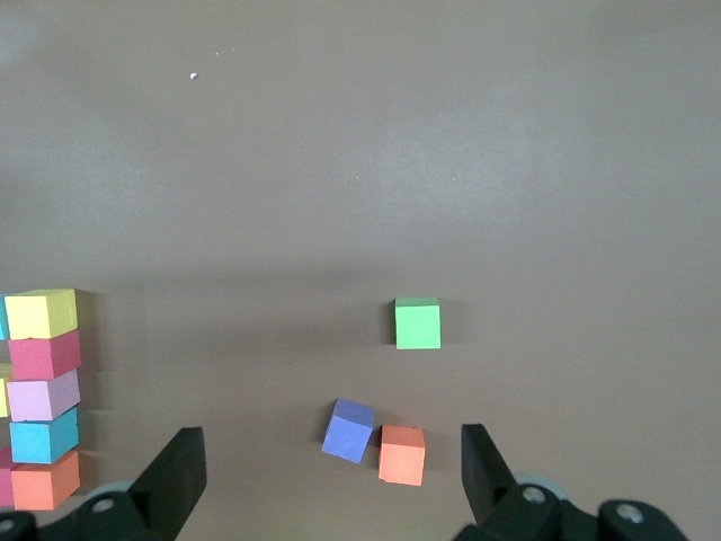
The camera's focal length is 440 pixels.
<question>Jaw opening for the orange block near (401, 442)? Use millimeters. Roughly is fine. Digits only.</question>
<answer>63</answer>
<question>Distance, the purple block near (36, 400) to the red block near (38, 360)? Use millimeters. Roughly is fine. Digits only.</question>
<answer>62</answer>
